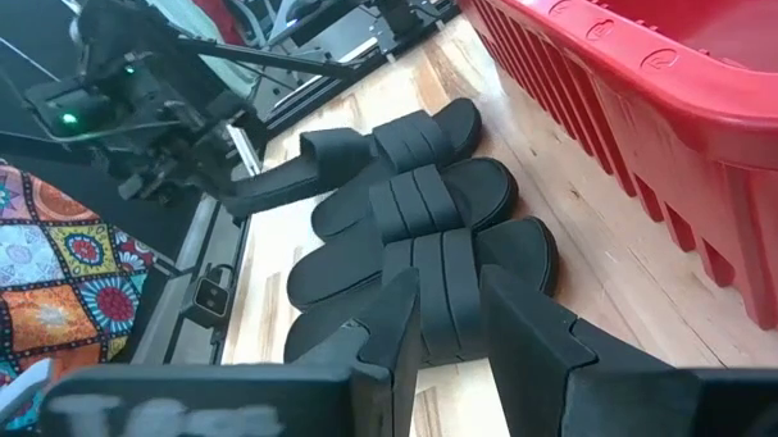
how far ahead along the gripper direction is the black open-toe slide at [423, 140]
35.2 cm
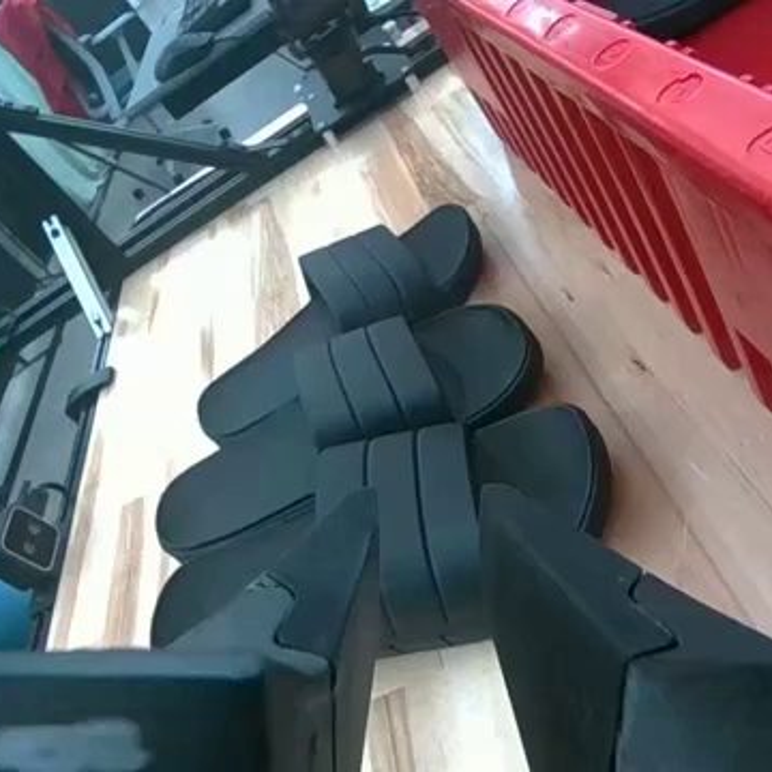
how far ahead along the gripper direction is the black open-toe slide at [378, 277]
35.2 cm
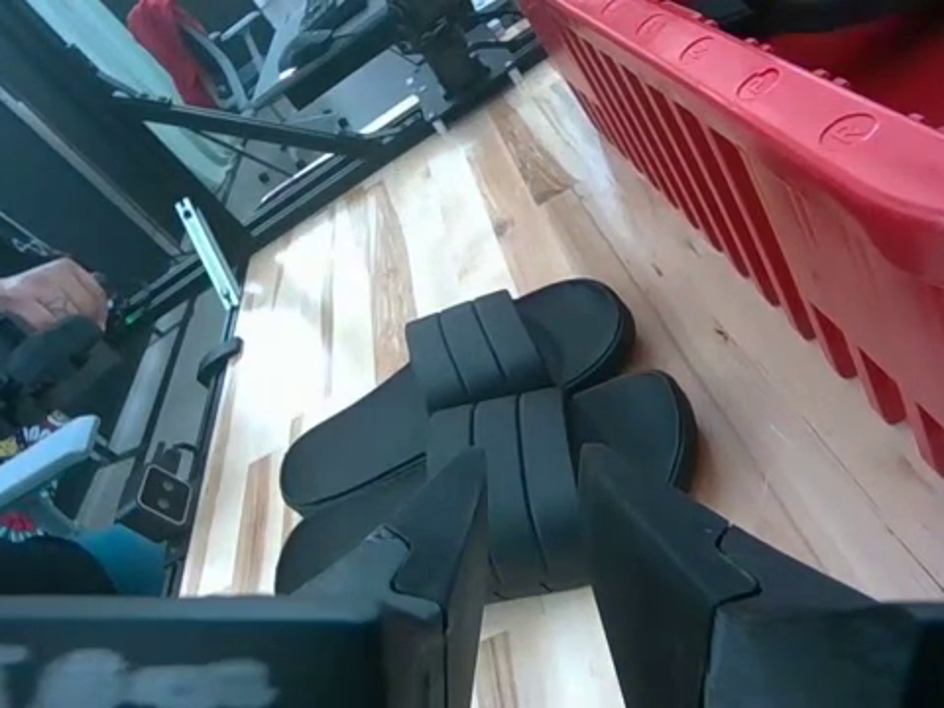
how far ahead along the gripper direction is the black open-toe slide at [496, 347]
26.4 cm
